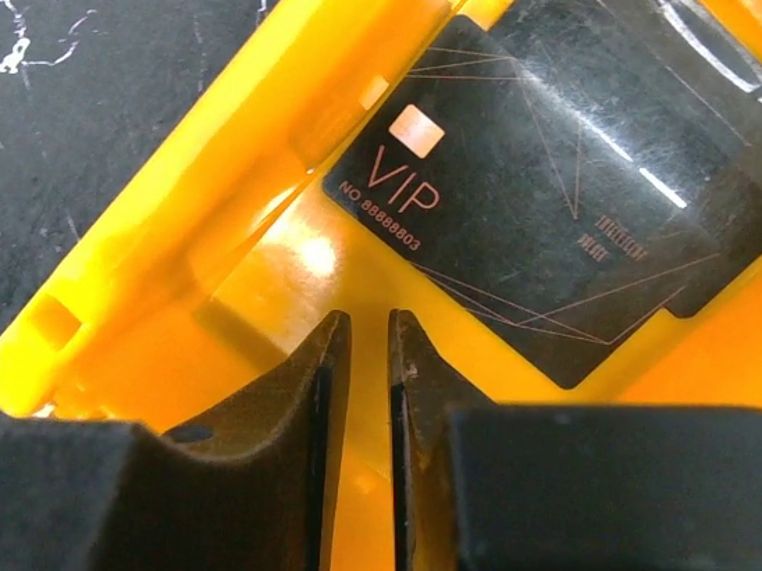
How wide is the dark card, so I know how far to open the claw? I'd estimate 9.2 cm.
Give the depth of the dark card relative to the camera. The dark card sits about 14.4 cm away.
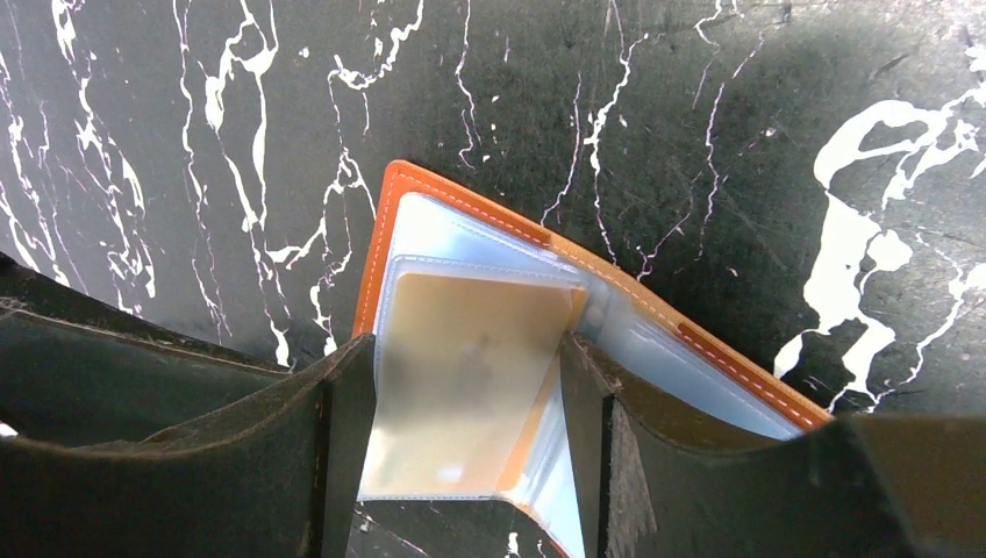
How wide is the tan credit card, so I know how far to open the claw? I'd estimate 5.2 cm.
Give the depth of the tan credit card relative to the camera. The tan credit card sits about 13.7 cm away.
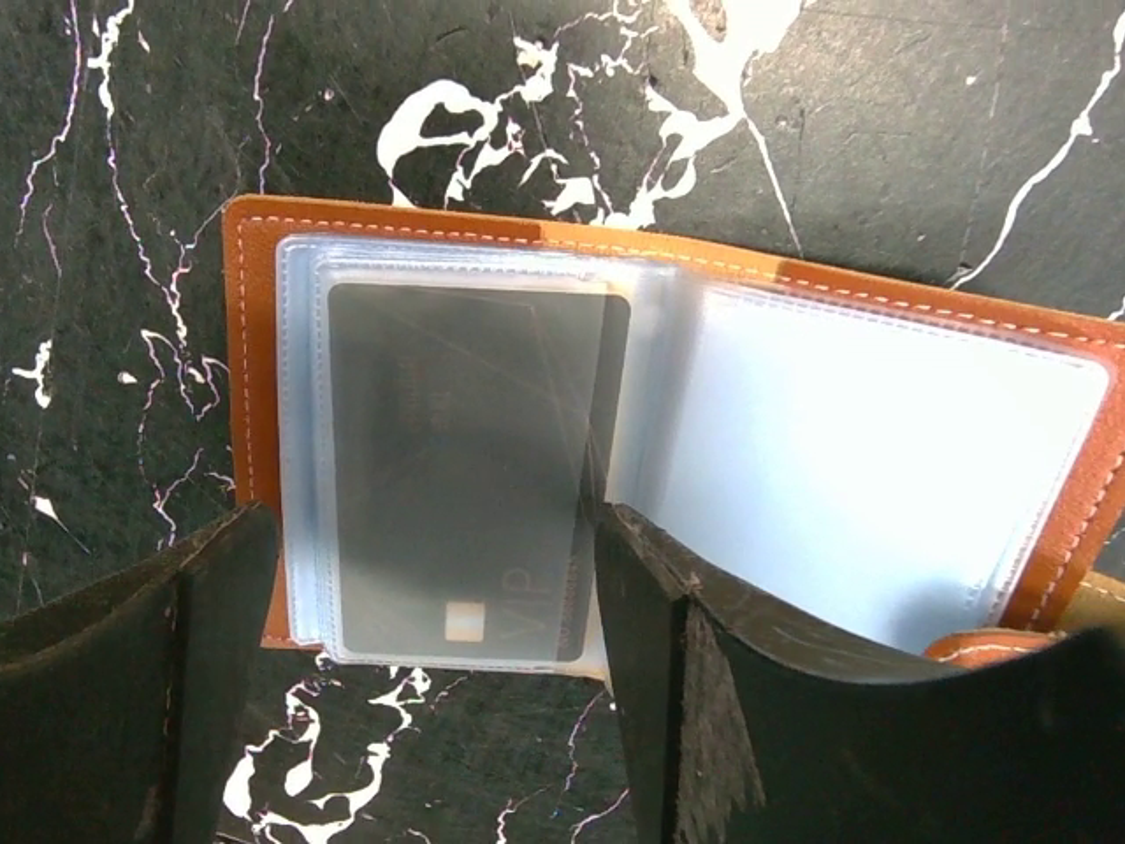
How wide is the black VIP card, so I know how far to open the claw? I'd estimate 5.3 cm.
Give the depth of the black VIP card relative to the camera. The black VIP card sits about 14.3 cm away.
